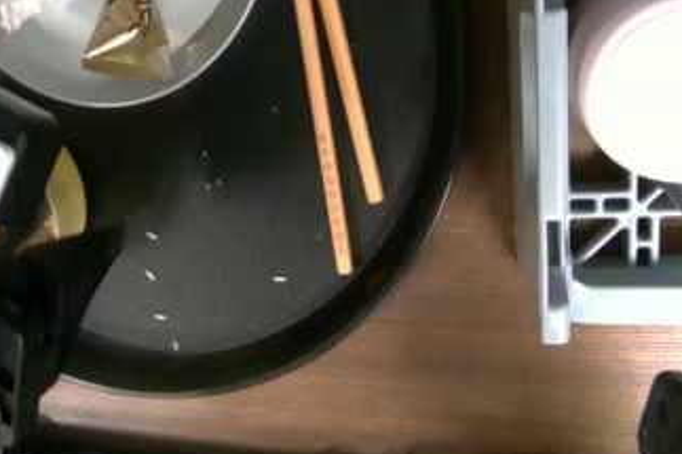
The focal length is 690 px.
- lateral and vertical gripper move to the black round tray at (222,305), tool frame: 4.8 centimetres to the left and 15.7 centimetres down
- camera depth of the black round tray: 37.1 centimetres
